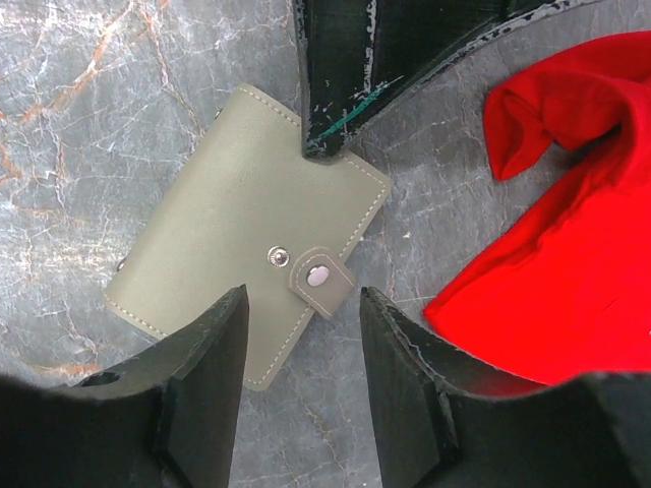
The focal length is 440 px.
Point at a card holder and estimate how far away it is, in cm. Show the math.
Pixel: (257, 224)
Edge pixels: (168, 189), (341, 302)
Apparent span = √((341 − 168)² + (302 − 189)²) = 207 px
True span ≈ 8.5 cm
Distance from the camera = focal length × true span ÷ apparent span = 440 × 8.5 ÷ 207 = 18.1 cm
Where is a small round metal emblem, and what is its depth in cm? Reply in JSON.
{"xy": [279, 256], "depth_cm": 18.1}
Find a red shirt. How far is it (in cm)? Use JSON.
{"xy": [566, 305], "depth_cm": 23.5}
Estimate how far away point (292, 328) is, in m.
0.18
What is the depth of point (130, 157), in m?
0.18
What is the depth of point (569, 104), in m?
0.19
